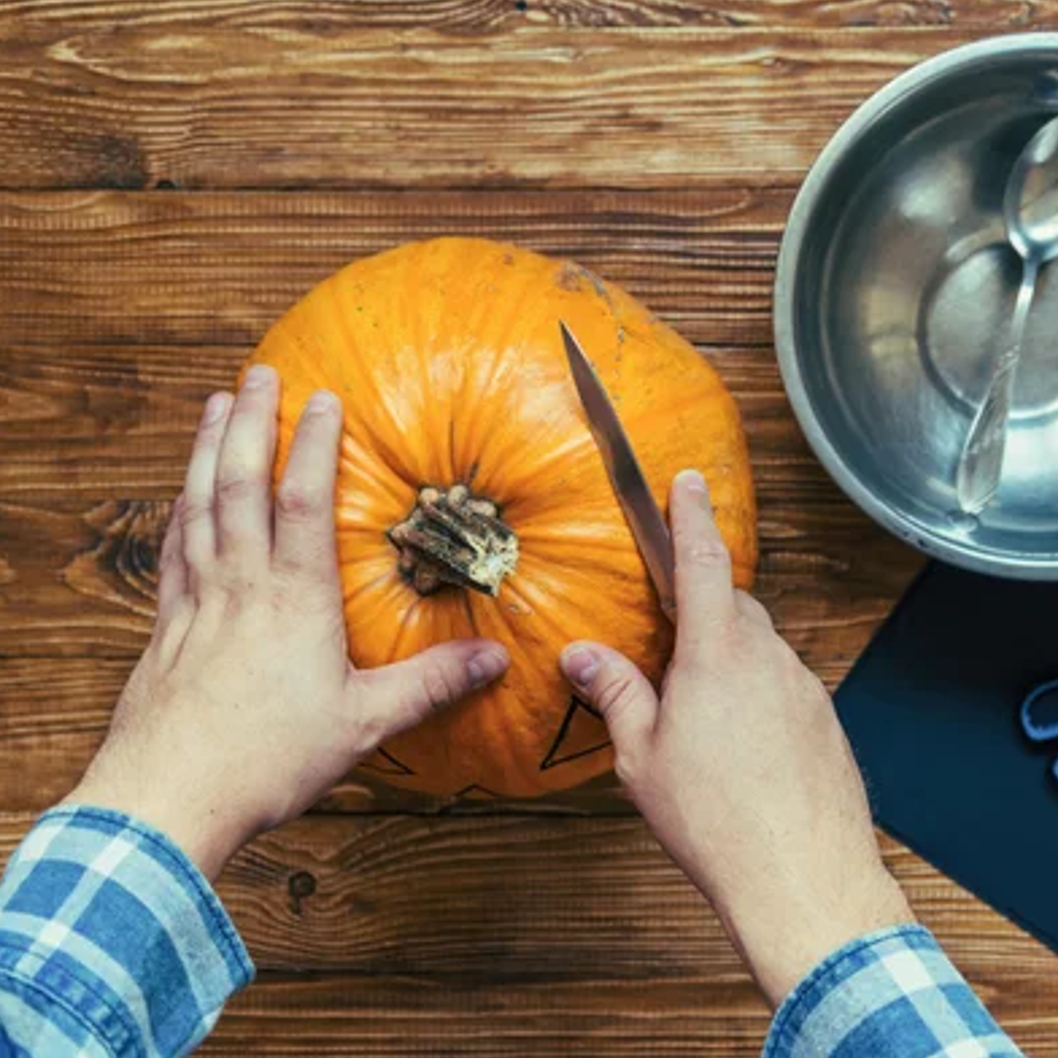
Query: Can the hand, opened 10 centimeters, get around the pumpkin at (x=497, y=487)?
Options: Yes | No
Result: No
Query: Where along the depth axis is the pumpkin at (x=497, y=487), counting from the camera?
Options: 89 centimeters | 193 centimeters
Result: 89 centimeters
